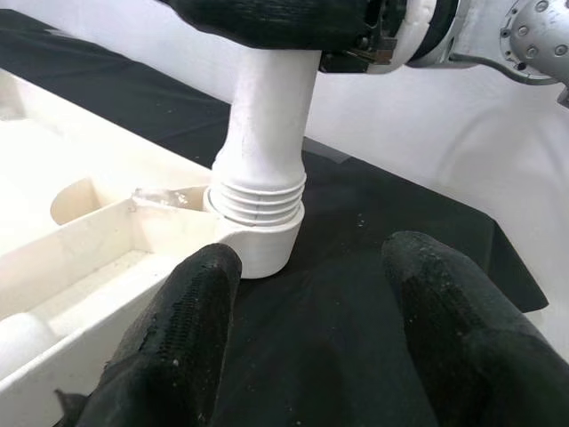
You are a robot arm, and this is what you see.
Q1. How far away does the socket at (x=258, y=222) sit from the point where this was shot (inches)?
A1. 8.3 in

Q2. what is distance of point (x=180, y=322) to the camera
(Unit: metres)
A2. 0.066 m

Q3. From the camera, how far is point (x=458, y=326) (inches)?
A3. 2.5 in

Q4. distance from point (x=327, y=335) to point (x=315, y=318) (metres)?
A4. 0.014 m

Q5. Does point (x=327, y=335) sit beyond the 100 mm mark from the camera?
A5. yes

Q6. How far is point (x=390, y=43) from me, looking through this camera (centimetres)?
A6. 17.3 cm

